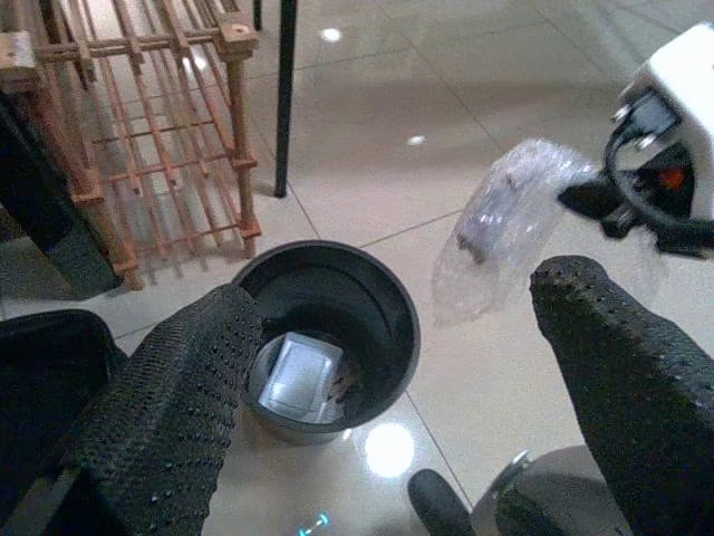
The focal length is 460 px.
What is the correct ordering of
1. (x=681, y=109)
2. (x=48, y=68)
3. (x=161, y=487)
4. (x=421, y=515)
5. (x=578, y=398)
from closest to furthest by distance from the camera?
(x=161, y=487)
(x=578, y=398)
(x=681, y=109)
(x=48, y=68)
(x=421, y=515)

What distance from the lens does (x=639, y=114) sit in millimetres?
188

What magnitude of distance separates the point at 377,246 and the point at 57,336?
547mm

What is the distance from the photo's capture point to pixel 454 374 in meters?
0.79

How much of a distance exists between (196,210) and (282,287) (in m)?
0.32

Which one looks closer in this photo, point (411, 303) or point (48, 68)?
point (48, 68)

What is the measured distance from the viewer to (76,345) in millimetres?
541

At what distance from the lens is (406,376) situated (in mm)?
521

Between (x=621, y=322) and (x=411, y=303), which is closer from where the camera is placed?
(x=621, y=322)

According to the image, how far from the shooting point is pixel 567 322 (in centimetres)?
8.6

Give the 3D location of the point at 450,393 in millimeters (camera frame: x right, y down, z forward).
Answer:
(150, 207, 774)

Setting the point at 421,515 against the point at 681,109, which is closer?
the point at 681,109

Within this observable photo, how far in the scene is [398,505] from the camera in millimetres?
687

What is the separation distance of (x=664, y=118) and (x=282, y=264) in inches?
18.84

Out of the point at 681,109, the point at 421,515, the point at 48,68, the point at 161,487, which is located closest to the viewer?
the point at 161,487

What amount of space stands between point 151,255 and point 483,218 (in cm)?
67.7

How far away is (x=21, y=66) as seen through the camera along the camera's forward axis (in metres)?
0.39

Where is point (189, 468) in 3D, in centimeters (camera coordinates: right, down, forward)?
(-2.6, 2.9, 6.7)

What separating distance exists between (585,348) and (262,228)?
0.83 metres

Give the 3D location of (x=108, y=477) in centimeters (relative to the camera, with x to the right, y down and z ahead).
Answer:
(-3.0, 2.4, 5.4)

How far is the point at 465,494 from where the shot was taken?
2.314 feet

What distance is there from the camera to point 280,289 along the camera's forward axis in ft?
2.14

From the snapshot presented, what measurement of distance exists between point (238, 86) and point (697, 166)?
486mm
